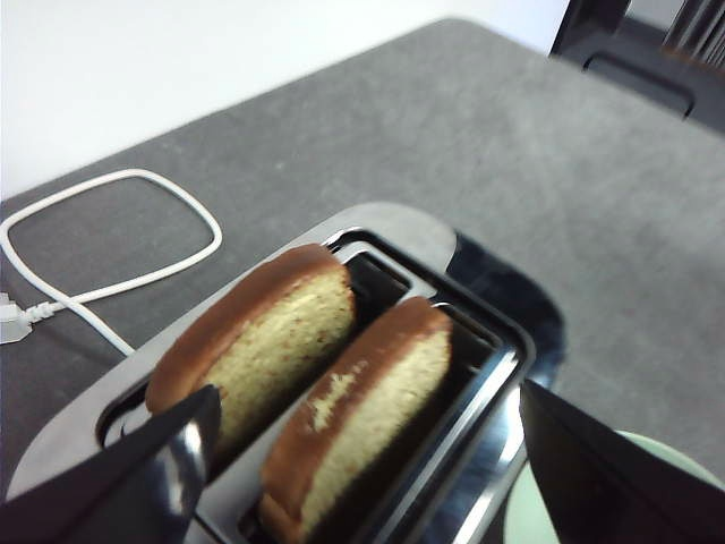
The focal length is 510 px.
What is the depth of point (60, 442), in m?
0.197
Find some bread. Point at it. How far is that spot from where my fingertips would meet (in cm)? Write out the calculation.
Where the fingertips would meet: at (375, 396), depth ≈ 12.3 cm
Bread: at (383, 379), depth ≈ 18.8 cm
Ahead = object depth - fingertip depth = 18.8 - 12.3 = 6.5 cm
Right of the fingertips ≈ 0.4 cm
Down from the fingertips ≈ 0.9 cm
Distance = sqrt(ahead^2 + right^2 + down^2) = sqrt(6.5^2 + 0.4^2 + 0.9^2) = 6.6 cm
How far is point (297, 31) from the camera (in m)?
0.704
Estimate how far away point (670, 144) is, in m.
0.774
